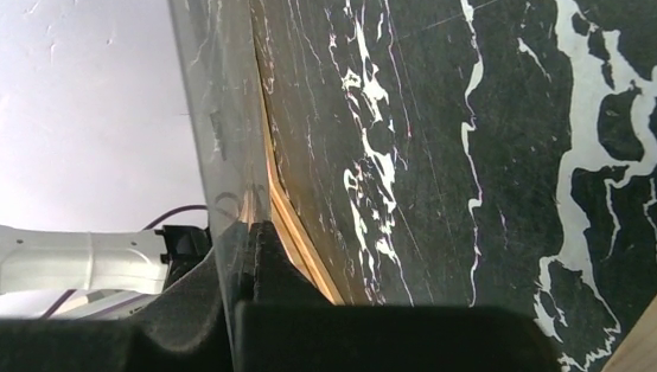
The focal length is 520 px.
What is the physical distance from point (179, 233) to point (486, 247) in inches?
19.89

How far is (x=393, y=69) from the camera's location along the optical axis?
0.572 ft

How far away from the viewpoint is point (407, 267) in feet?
0.751

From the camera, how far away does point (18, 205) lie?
820mm

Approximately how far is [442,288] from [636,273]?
9.7 cm

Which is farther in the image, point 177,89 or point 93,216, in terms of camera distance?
point 93,216

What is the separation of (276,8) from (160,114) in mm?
612

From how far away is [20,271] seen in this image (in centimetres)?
51.5

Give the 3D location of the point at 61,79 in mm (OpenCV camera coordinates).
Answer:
(-411, -163, 745)

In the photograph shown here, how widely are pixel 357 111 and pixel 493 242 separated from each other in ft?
0.293

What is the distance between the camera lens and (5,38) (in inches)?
26.94

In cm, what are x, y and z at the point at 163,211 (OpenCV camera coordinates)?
(-31.1, 4.8, 93.9)

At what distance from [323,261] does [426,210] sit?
0.222m

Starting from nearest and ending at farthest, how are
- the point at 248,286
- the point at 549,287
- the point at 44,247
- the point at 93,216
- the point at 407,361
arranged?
the point at 407,361 < the point at 248,286 < the point at 549,287 < the point at 44,247 < the point at 93,216

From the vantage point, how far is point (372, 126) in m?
0.208

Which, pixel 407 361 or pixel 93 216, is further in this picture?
pixel 93 216

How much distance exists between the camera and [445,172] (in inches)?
6.54

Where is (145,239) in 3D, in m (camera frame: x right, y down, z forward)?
(-0.217, 0.064, 0.591)

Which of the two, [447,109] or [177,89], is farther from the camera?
[177,89]

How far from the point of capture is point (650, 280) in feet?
0.344

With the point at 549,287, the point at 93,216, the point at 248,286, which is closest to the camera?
the point at 248,286

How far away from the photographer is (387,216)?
0.230m

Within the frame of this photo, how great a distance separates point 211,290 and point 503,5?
85 millimetres
